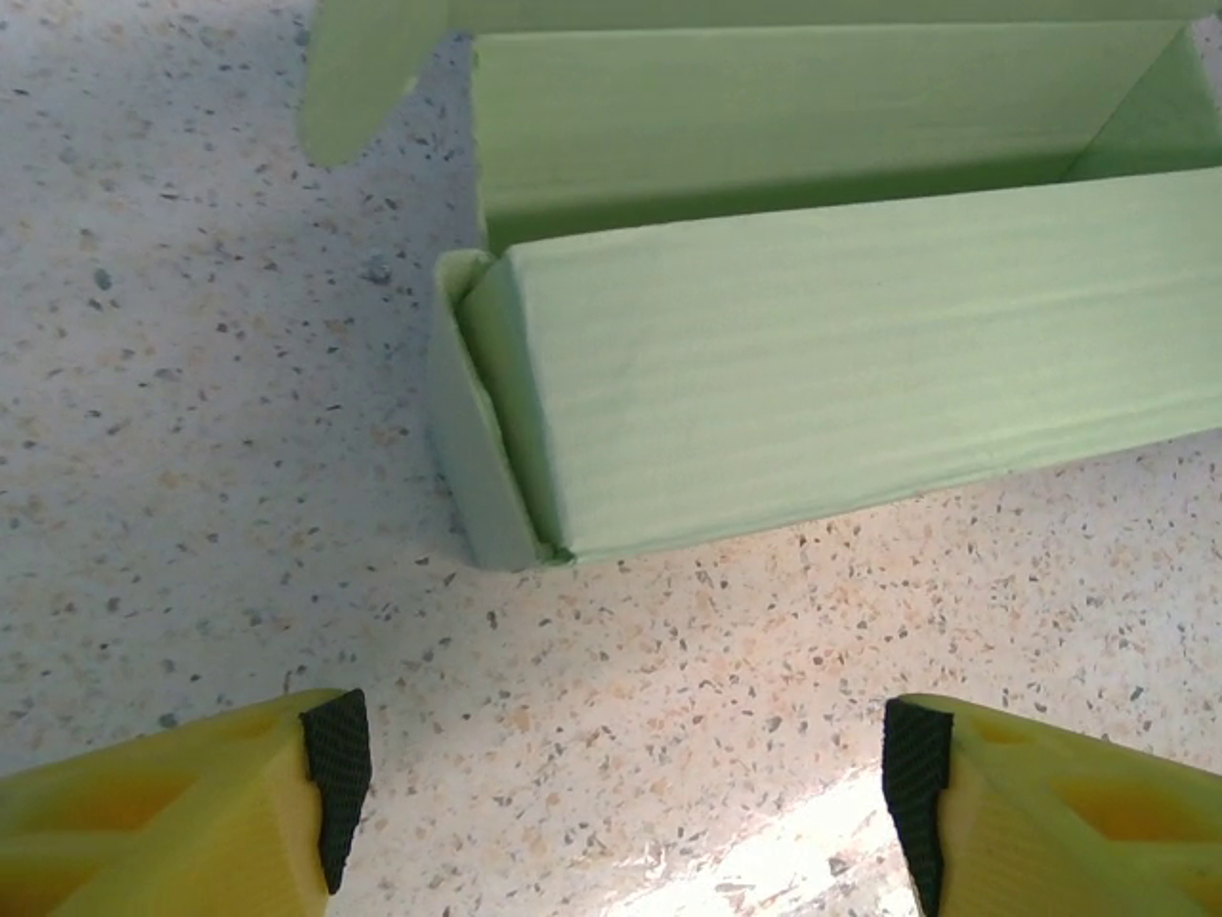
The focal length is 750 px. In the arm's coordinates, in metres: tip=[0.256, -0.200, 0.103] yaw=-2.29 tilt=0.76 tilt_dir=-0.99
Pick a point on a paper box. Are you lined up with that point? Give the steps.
Paper box: pixel (871, 325)
Going straight down, the gripper lands at: (527, 690)
Offset right in the picture ≈ 0.031 m
Offset up in the picture ≈ 0.053 m
Picture right, in the arm's axes = (cos(yaw), sin(yaw)) = (cos(-2.29), sin(-2.29)) = (-0.659, -0.752)
Picture up, in the arm's axes = (-sin(yaw), cos(yaw)) = (0.752, -0.659)
Move = offset right × picture right + offset up × picture up = 0.031 × (-0.659, -0.752) + 0.053 × (0.752, -0.659) = (0.019, -0.058) m
Goal = tip + move = (0.256, -0.200) + (0.019, -0.058) = (0.275, -0.258) m
Distance to move = √(0.019² + (-0.058)²) = 0.061 m
Lined up (within 0.02 m)? 0.061 ≥ 0.02, so no
